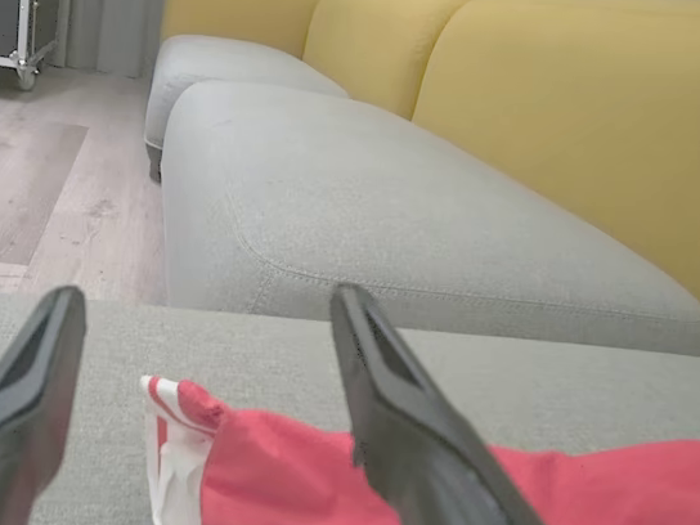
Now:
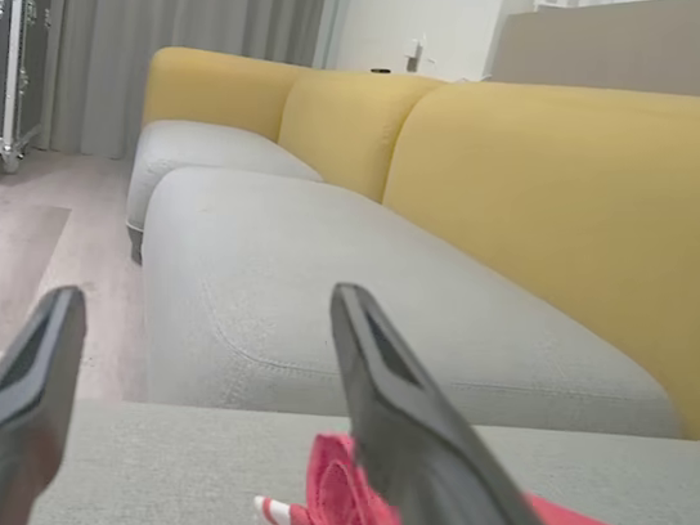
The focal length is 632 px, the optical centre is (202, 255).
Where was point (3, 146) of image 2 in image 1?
[18, 60]
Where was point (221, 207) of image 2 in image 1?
[246, 119]
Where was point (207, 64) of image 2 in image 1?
out of view
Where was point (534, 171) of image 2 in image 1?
[580, 84]
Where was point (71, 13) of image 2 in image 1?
out of view
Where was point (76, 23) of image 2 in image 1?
out of view
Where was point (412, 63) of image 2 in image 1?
out of view
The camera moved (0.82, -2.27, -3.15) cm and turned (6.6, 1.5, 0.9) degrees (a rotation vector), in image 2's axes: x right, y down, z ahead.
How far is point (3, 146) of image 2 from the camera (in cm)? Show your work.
Same point in image 1: (18, 60)
Lens distortion: small
Corrected for the turn = (18, 60) rotated by (-6.6, -1.5, -0.9) degrees = (3, 139)
Disparity in y = 139 − 146 = -7 px, too small to triangulate
Estimated depth ≈ 245.2 cm
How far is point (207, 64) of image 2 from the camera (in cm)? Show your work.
Same point in image 1: out of view, so can't triangulate
Estimated depth ≈ 272.7 cm
